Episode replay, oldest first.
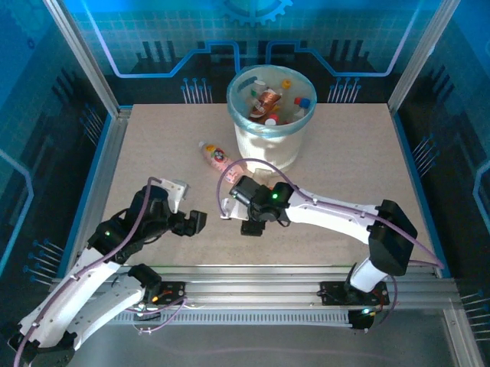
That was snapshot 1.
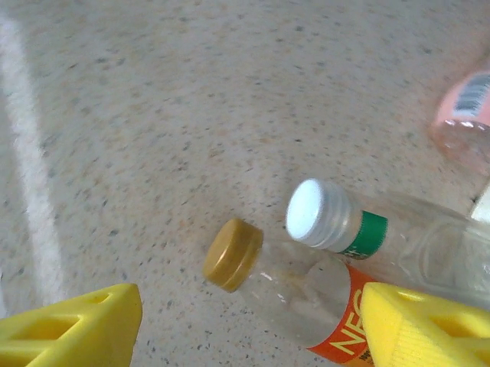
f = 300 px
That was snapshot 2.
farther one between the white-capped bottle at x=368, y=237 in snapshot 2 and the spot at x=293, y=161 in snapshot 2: The spot at x=293, y=161 in snapshot 2
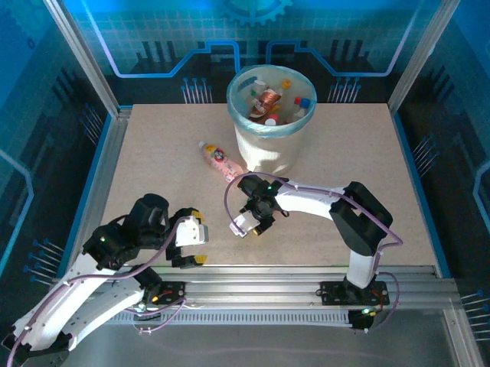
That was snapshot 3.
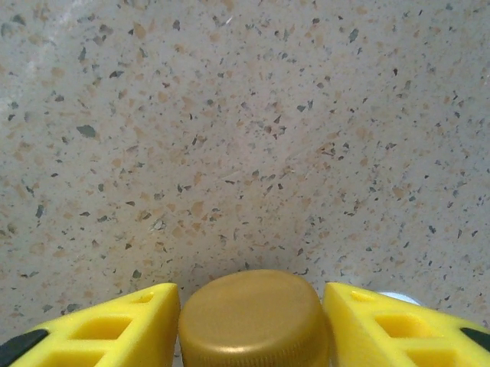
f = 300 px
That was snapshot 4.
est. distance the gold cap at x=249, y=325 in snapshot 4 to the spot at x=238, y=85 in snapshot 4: 6.8 centimeters
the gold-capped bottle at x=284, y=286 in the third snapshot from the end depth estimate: 17.1 centimeters
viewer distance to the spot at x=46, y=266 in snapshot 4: 9.3 centimeters
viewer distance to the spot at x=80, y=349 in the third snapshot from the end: 6.1 centimeters
